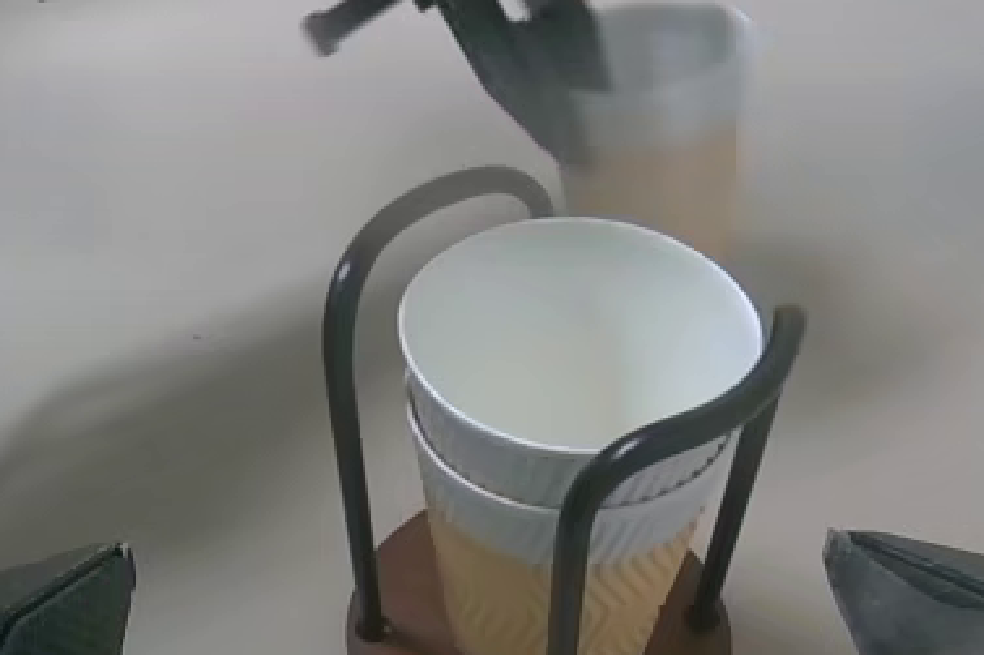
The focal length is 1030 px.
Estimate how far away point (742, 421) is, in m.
0.174
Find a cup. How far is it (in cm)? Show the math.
Pixel: (659, 134)
Edge pixels: (577, 111), (737, 134)
Span in the image = sqrt((737 - 577)^2 + (134 - 111)^2) = 162 px
Physical span ≈ 5.4 cm
Depth = focal length * physical span / span in the image = 1030 * 5.4 / 162 = 34.3 cm
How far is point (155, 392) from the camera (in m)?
0.371
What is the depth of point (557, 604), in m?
0.206
